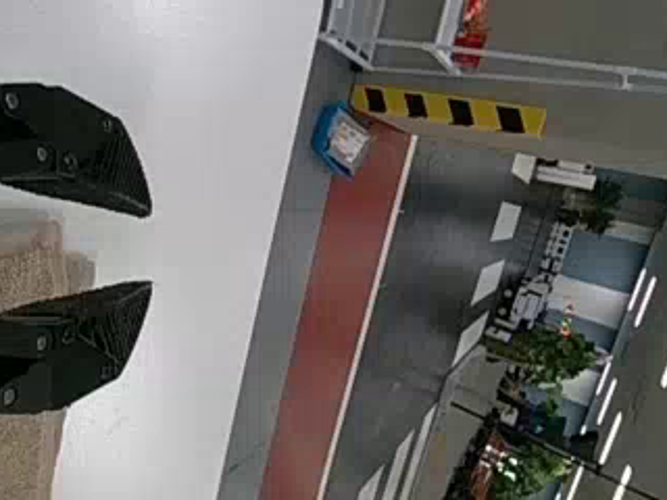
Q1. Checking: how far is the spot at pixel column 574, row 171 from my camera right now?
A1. Its depth is about 795 cm.

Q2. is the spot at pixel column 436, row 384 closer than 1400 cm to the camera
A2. yes

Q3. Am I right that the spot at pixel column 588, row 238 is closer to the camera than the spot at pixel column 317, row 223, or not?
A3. no

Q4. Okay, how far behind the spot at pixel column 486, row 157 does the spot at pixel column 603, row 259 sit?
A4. My estimate is 898 cm.

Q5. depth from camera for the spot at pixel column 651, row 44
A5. It's about 148 cm away.

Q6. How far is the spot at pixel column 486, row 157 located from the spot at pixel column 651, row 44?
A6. My estimate is 324 cm.

